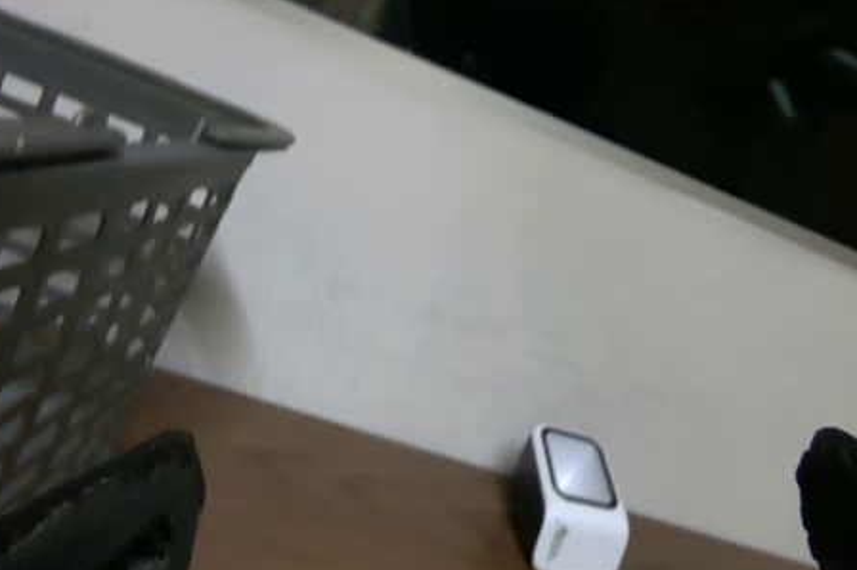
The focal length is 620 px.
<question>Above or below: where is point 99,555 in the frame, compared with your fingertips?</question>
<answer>below</answer>
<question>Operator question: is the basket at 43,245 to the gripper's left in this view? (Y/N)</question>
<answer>Y</answer>
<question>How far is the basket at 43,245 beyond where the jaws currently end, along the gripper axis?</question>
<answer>roughly 4.5 in</answer>
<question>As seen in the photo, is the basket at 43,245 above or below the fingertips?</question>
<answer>above</answer>
